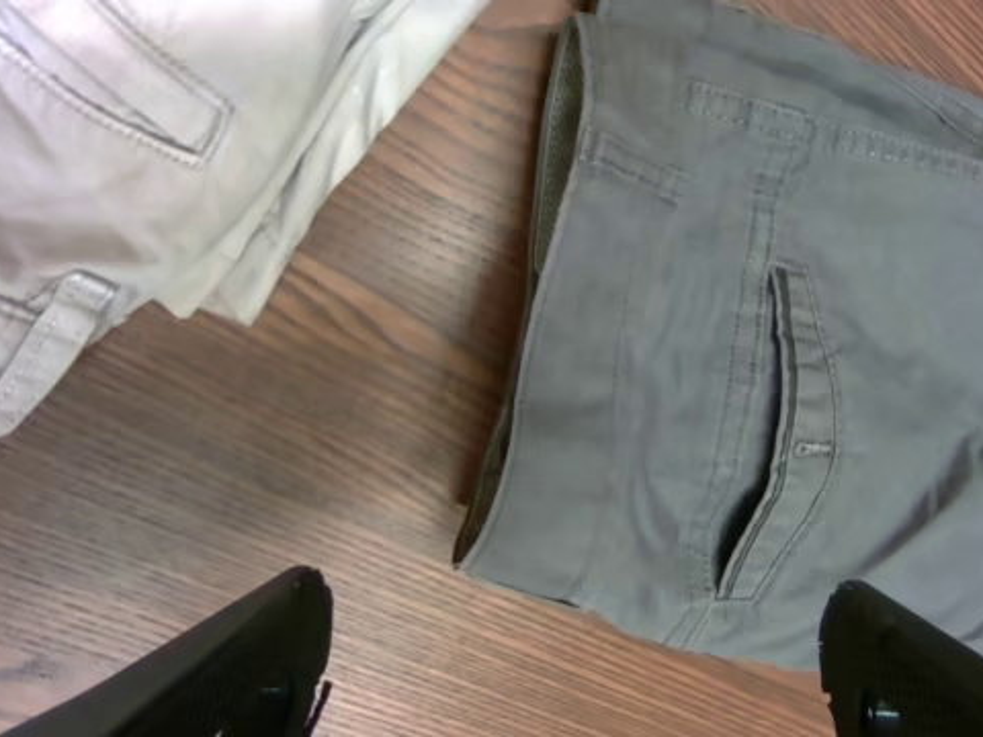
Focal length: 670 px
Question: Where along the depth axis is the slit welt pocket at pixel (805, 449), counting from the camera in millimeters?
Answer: Roughly 275 mm

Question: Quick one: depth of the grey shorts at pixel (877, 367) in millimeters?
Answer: Roughly 292 mm

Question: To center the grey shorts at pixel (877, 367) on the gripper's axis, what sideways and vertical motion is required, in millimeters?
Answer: 130 mm right, then 55 mm down

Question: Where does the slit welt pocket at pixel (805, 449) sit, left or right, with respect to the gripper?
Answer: Right

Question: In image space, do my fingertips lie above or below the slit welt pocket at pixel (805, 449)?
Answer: Below

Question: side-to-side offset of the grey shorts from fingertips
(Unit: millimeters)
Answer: 130 mm right

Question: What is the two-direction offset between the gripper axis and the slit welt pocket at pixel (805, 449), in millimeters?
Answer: 93 mm right, then 78 mm down

